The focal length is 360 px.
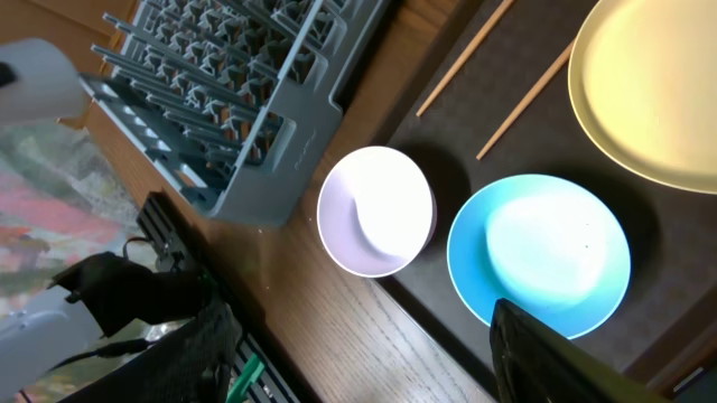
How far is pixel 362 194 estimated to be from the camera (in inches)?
15.07

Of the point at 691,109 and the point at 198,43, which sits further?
the point at 198,43

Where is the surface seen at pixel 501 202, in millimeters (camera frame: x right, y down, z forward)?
(120, 2, 298)

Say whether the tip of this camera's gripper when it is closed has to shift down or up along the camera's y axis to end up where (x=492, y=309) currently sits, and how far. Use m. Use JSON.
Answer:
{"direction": "down", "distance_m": 0.053}

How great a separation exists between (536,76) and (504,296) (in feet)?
0.628

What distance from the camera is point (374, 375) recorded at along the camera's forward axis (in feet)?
1.207

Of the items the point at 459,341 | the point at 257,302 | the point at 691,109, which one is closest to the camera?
the point at 691,109

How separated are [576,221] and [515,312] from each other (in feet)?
0.795

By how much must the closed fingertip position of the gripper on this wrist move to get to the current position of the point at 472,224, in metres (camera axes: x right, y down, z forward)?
(0.097, -0.014, 0.207)

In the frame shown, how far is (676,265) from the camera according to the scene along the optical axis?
0.253 m

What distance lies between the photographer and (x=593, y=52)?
0.948ft

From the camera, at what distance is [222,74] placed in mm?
506

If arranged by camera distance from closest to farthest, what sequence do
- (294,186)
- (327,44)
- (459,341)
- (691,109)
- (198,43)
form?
(691,109)
(459,341)
(327,44)
(294,186)
(198,43)

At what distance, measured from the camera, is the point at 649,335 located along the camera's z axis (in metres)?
0.257

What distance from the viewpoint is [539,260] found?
0.295m

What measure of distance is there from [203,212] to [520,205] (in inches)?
11.85

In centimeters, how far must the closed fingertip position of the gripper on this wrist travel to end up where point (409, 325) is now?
27.9

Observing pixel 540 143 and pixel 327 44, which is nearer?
pixel 540 143

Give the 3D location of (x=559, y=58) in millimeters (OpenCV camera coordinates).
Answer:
(171, -118, 302)

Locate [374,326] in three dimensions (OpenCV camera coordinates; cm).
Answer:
(2.0, 13.0, 37.4)

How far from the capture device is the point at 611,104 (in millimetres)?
281

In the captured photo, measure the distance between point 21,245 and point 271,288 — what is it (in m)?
0.771

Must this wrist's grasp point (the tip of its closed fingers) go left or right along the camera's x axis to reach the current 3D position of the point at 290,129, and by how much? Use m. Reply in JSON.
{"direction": "left", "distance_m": 0.067}

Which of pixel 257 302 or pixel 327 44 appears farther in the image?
pixel 257 302

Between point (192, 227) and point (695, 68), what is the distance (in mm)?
583

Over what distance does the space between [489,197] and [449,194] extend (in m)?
0.056

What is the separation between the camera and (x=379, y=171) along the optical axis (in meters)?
0.359
